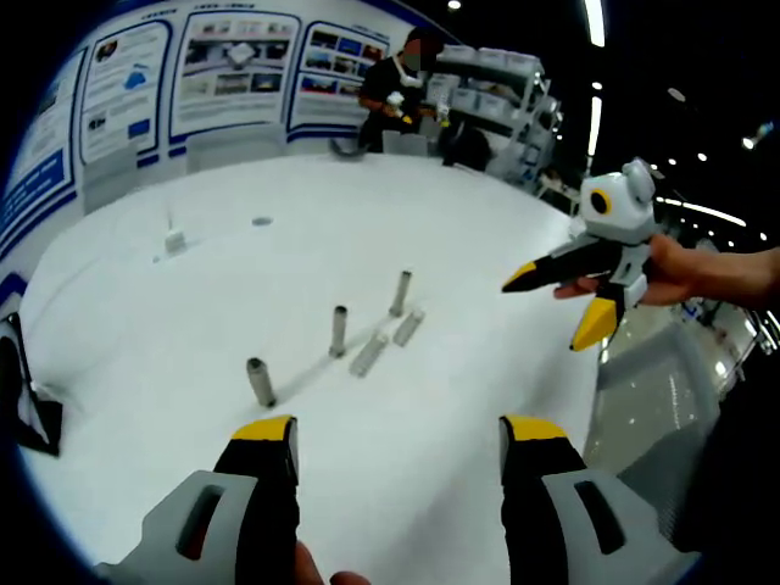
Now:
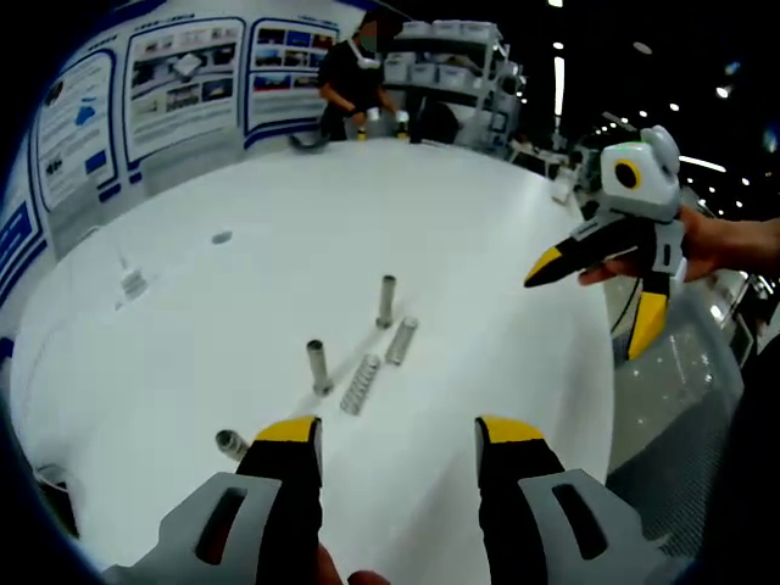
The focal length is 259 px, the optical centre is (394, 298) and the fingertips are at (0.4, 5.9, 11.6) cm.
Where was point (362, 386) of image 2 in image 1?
[369, 358]
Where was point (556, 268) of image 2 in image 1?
[530, 279]
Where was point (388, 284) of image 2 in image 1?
[404, 278]
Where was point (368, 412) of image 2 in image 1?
[371, 378]
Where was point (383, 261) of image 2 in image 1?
[402, 262]
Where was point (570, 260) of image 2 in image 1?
[544, 273]
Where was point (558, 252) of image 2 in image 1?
[534, 266]
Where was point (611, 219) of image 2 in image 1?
[586, 242]
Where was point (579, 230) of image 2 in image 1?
[556, 250]
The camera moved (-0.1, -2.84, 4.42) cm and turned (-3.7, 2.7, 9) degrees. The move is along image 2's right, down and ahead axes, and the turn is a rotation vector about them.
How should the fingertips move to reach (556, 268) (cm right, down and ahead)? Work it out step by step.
In image 1: (530, 279)
Lens distortion: too large to triangulate
Depth by eye ≈ 20.4 cm
Right of the camera ≈ 14.9 cm
Down from the camera ≈ -2.8 cm
Offset = (right, down, depth) - fingertips = (14.9, -2.8, 20.4) - (0.4, 5.9, 11.6) = (14.5, -8.7, 8.8) cm
Between the fingers? no
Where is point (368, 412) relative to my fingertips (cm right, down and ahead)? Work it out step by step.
In image 1: (371, 378)
Lens distortion: too large to triangulate
Depth by eye ≈ 18.8 cm
Right of the camera ≈ -2.0 cm
Down from the camera ≈ 8.9 cm
Offset = (right, down, depth) - fingertips = (-2.0, 8.9, 18.8) - (0.4, 5.9, 11.6) = (-2.4, 3.0, 7.2) cm
Between the fingers? no
